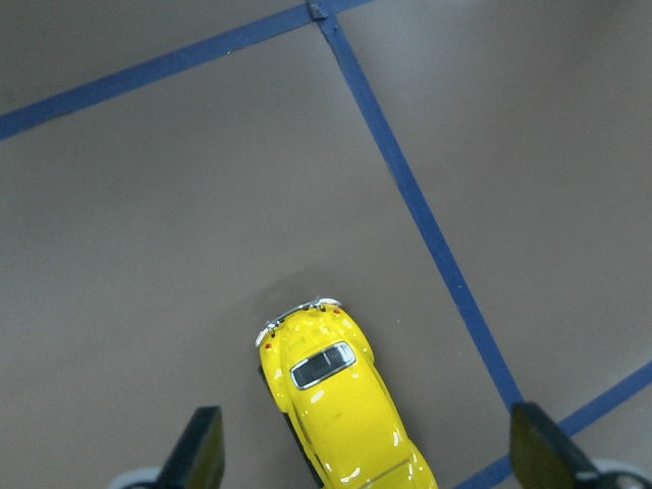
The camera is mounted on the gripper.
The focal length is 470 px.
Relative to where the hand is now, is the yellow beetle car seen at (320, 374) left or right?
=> Left
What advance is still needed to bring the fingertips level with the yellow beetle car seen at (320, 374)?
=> Approximately 27 millimetres
